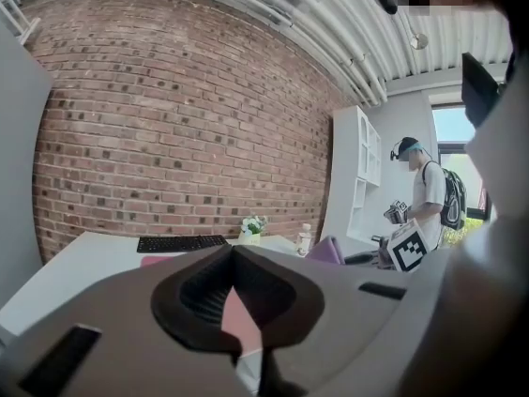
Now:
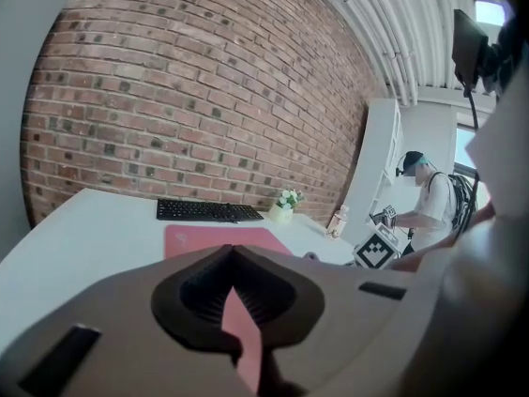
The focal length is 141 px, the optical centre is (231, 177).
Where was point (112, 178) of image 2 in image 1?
[105, 223]
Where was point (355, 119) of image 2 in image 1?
[320, 135]
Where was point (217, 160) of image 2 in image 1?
[184, 202]
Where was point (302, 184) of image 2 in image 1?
[272, 208]
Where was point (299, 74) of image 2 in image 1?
[249, 114]
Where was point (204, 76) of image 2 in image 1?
[164, 137]
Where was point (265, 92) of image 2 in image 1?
[218, 138]
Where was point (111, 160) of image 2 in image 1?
[103, 210]
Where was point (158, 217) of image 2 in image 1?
[138, 251]
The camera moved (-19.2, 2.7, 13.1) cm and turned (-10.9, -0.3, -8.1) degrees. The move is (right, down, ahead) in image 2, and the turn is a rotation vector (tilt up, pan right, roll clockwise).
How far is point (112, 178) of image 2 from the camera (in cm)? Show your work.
Match in image 1: (105, 223)
Lens distortion: too large to triangulate
Estimated depth ~ 45.3 cm
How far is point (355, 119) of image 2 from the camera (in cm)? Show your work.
Match in image 1: (320, 135)
Lens distortion: too large to triangulate
Estimated depth ~ 97.8 cm
